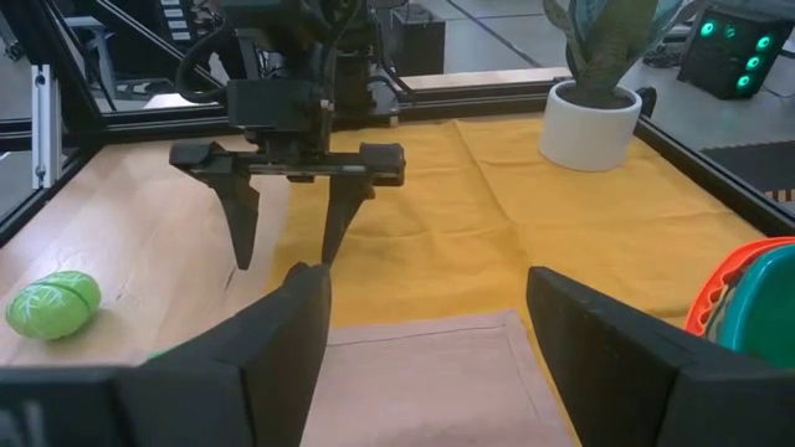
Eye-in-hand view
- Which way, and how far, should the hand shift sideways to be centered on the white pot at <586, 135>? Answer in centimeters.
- Estimate: 19.6 cm right.
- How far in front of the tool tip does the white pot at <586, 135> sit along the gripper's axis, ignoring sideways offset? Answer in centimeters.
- 34.5 cm.
